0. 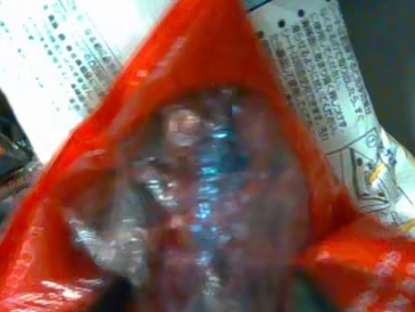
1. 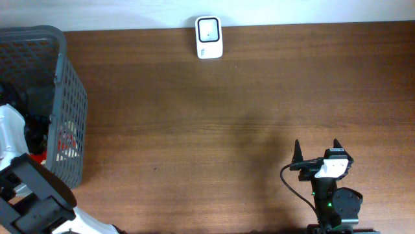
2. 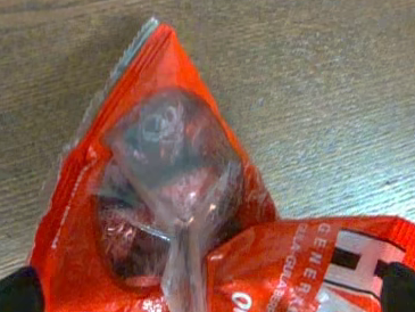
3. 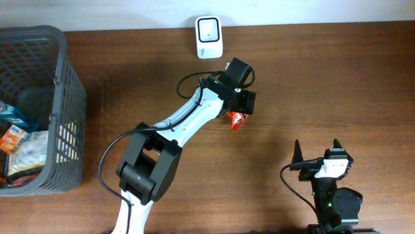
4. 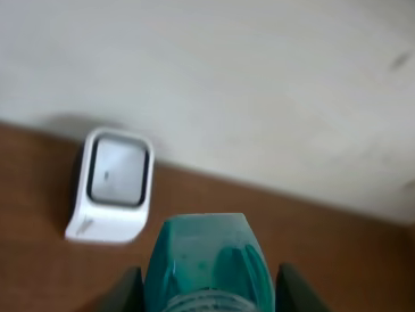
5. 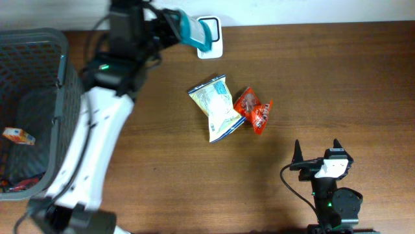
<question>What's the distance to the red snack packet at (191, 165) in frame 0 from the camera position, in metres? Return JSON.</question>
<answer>{"result_m": 0.095}</answer>
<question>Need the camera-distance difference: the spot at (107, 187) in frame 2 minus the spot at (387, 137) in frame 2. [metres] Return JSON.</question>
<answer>{"result_m": -0.060}</answer>
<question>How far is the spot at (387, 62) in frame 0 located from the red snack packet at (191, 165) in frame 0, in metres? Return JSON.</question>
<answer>{"result_m": 0.091}</answer>
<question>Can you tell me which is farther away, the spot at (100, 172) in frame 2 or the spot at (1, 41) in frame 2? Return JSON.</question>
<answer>{"result": "spot at (1, 41) in frame 2"}</answer>
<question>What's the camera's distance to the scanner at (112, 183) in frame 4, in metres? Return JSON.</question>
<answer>{"result_m": 0.437}</answer>
